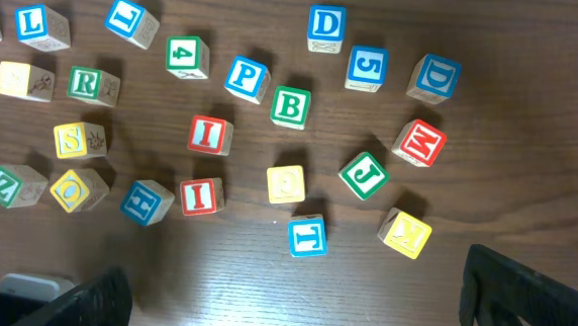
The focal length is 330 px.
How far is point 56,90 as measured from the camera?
0.33m

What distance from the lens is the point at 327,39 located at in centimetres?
27.8

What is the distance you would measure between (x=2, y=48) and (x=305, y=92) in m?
0.32

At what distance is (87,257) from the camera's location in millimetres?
323

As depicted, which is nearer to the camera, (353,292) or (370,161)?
(370,161)

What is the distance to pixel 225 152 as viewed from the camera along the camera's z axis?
0.992 feet

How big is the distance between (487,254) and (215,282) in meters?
0.27

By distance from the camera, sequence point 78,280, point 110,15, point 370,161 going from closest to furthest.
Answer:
point 370,161, point 110,15, point 78,280

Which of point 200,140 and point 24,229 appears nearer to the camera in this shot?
point 200,140

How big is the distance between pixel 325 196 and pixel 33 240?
0.30m

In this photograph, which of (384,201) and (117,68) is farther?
(117,68)

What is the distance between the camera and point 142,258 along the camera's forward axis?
31.8 centimetres

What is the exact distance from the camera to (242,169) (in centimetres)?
31.2

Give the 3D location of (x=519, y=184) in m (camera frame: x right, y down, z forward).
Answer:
(0.206, 0.019, 0.291)

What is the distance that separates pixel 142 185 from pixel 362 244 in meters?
0.20

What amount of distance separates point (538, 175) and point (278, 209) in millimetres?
235

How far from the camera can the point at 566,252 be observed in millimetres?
287

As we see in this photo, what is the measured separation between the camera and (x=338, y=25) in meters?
0.28

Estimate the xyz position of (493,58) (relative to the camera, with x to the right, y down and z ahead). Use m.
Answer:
(0.185, -0.095, 0.296)

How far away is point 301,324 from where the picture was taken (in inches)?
11.99

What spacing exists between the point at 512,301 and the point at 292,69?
26.9 cm

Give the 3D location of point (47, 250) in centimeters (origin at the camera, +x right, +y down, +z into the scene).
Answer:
(-24.3, 8.8, 32.6)

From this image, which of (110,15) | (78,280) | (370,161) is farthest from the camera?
(78,280)
